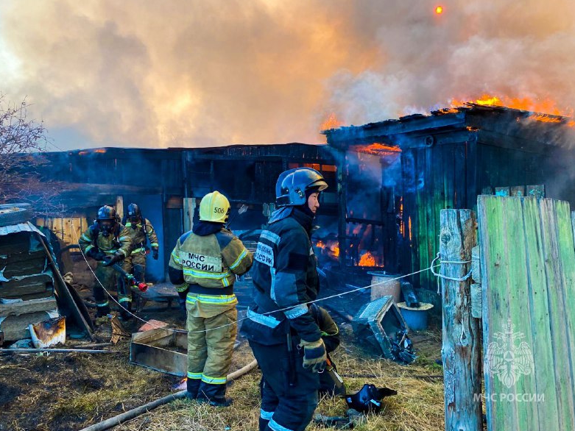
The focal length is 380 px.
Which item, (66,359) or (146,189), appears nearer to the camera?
(66,359)

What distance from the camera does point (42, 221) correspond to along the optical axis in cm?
1081

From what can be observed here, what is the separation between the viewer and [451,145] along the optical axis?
25.8 ft

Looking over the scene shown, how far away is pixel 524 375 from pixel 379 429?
1.96m

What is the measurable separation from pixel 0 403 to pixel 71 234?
24.2 ft

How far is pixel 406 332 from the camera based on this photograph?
6330 millimetres

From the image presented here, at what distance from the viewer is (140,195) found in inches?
472

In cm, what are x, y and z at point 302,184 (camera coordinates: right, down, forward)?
(14, -27, 335)

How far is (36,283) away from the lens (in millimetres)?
6599

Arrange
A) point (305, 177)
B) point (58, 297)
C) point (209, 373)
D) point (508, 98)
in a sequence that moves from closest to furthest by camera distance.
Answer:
1. point (305, 177)
2. point (209, 373)
3. point (58, 297)
4. point (508, 98)

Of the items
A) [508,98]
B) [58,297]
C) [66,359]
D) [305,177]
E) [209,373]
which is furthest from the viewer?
[508,98]

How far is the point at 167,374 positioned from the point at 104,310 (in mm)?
3521

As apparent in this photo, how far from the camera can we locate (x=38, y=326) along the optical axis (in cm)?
619

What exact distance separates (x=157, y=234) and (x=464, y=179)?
9378 millimetres

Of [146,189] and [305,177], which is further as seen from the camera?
[146,189]

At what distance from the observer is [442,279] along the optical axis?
103 inches

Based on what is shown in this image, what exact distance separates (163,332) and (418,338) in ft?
14.4

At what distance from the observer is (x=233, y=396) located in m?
4.77

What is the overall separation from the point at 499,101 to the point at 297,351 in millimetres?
9087

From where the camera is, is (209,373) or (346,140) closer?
(209,373)

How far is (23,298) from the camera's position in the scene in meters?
6.47

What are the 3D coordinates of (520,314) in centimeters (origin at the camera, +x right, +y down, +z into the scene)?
(148, 63, 242)

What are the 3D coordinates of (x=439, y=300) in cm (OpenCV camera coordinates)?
(312, 174, 781)
